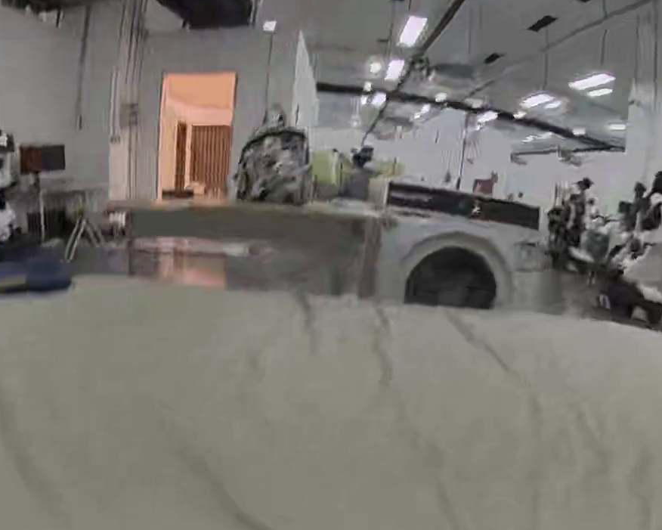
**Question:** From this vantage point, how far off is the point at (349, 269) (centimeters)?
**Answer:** 151.6 centimeters

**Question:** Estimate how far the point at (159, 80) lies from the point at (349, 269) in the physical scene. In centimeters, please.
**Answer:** 587.8 centimeters

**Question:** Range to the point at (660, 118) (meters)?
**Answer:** 5.330 meters

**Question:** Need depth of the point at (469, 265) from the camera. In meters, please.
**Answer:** 1.508 meters

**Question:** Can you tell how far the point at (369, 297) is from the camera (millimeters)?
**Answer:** 1536 millimeters

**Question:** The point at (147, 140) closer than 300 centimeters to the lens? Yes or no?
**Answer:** No

